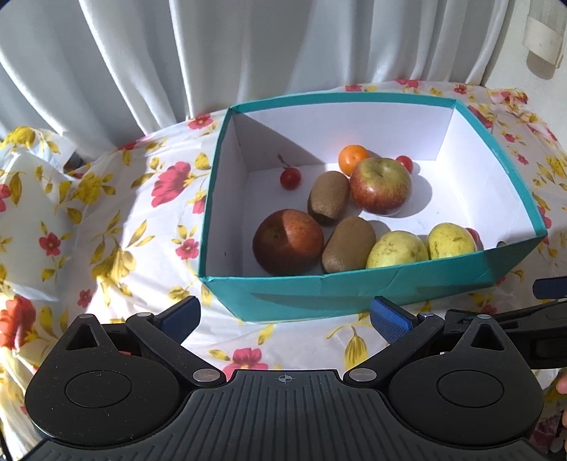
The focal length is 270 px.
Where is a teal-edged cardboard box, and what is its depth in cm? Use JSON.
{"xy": [467, 183], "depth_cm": 27.5}
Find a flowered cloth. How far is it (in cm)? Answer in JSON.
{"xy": [105, 239], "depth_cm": 33.2}
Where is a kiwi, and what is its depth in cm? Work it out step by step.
Pixel: (327, 200)
Endpoints: (310, 191), (346, 204)
Size in pixels = √((346 - 310)² + (204 - 191)²) = 38 px
Actual size ≈ 4.2 cm
Depth = focal length · actual size / size in pixels = 270 · 4.2 / 38 = 29.8 cm
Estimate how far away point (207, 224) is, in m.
0.190
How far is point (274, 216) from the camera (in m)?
0.253
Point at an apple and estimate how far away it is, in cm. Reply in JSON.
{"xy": [381, 183], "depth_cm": 25.4}
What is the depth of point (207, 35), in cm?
30.9
